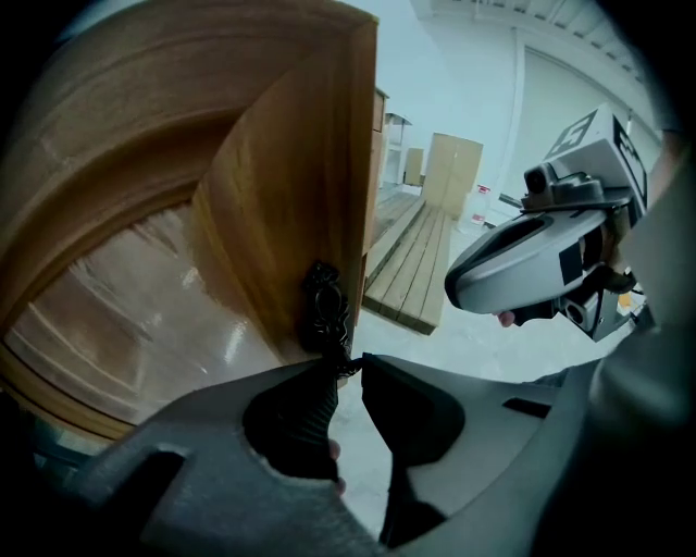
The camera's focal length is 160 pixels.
deeper object, the point at [384, 218] vs the point at [405, 198] - The point at [405, 198].
range the point at [384, 218] to the point at [405, 198] - 72.3 cm.
distance from camera to the point at [446, 313] - 73.2 cm.
real distance the point at [343, 388] to the point at [477, 357] - 58.1 cm.
extra camera distance the point at [414, 217] compared to the point at [461, 364] - 71.1 cm.
